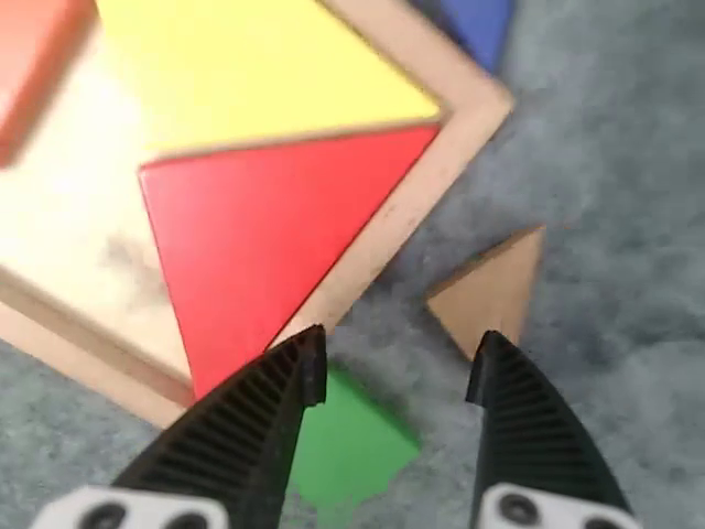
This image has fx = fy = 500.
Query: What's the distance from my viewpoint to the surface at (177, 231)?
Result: Approximately 119 millimetres
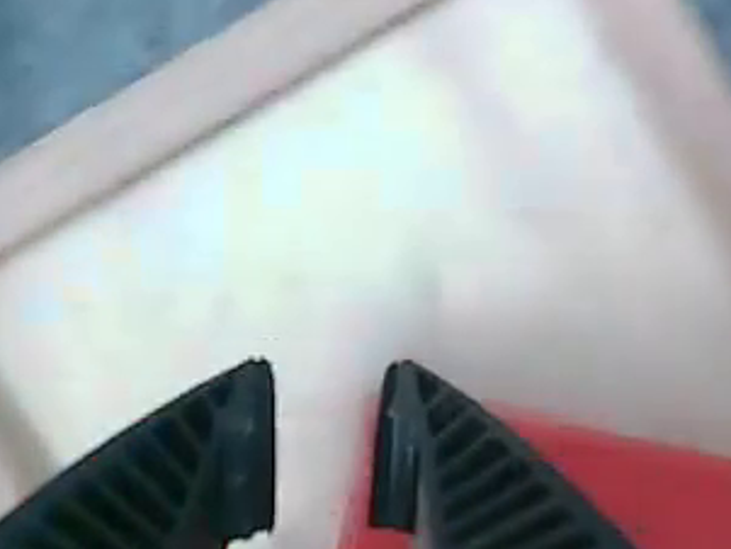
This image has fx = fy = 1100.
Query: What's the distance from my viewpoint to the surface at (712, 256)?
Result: Approximately 158 millimetres
